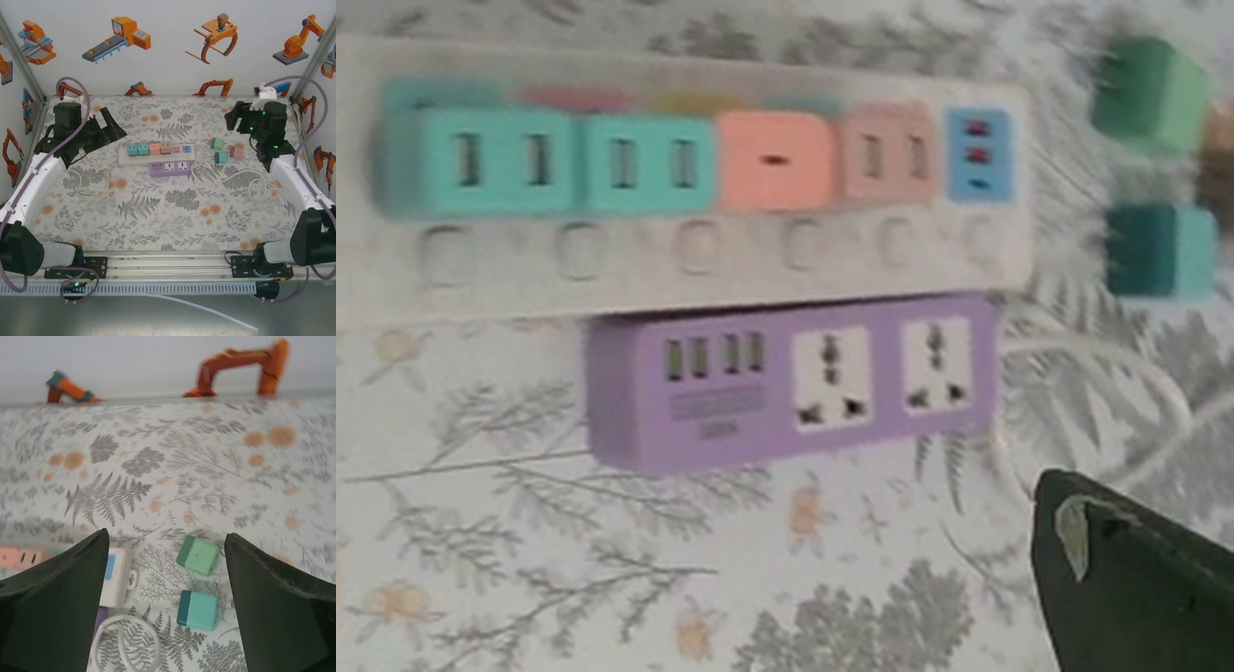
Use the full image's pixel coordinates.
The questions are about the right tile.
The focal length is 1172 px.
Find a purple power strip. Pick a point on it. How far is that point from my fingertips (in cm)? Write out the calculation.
Where the fingertips would meet: at (668, 490), depth ≈ 14.9 cm
Purple power strip: at (791, 381), depth ≈ 38.9 cm
Forward = object depth - fingertip depth = 38.9 - 14.9 = 24.0 cm
Right of the fingertips ≈ 4.3 cm
Down from the fingertips ≈ -0.6 cm
Total distance = √(forward² + right² + down²) = √(24.0² + 4.3² + (-0.6)²) = 24.4 cm
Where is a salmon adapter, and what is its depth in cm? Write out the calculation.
Pixel: (776, 162)
Edge pixels: (777, 112), (777, 210)
Apparent size = 210 - 112 = 98 px
Physical size ≈ 2.8 cm
Depth = focal length × physical size / apparent size = 1172 × 2.8 / 98 = 33.5 cm
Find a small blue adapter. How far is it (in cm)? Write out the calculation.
Pixel: (978, 153)
Edge pixels: (980, 108), (980, 201)
Apparent size = 201 - 108 = 93 px
Physical size ≈ 3.4 cm
Depth = focal length × physical size / apparent size = 1172 × 3.4 / 93 = 42.8 cm
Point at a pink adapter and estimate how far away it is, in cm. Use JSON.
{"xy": [889, 153], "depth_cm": 35.0}
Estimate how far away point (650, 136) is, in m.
0.303
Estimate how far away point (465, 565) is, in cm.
36.3
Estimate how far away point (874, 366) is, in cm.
40.8
